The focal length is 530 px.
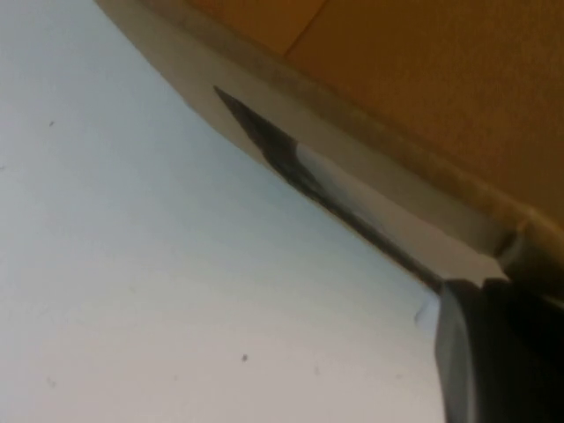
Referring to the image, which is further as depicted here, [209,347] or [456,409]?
[209,347]

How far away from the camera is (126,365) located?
0.367 m

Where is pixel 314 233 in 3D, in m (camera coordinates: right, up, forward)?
(0.028, -0.012, 0.381)

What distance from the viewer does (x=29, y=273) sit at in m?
0.401

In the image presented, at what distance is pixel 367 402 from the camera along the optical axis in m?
0.337

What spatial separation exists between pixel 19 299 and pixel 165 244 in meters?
0.113

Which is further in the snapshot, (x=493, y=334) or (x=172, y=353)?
(x=172, y=353)

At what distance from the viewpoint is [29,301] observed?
393 mm

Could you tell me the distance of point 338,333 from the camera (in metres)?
0.354

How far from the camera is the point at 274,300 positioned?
36.8cm

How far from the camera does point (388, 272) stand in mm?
364

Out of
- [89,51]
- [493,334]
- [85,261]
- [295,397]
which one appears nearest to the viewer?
[493,334]

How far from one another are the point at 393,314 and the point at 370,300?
0.017 metres

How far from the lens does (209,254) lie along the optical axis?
1.270ft

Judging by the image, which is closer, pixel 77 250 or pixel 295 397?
pixel 295 397

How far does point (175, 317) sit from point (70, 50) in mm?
264

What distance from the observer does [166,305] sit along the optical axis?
0.378 m

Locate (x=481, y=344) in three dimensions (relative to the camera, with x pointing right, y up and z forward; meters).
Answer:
(0.031, -0.019, 0.080)

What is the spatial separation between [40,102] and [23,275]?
0.501 feet

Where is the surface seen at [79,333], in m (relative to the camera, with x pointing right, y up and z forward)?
(-0.138, -0.082, 0.379)

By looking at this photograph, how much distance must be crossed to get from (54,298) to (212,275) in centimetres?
11.8

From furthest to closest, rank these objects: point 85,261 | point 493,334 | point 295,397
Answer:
point 85,261
point 295,397
point 493,334
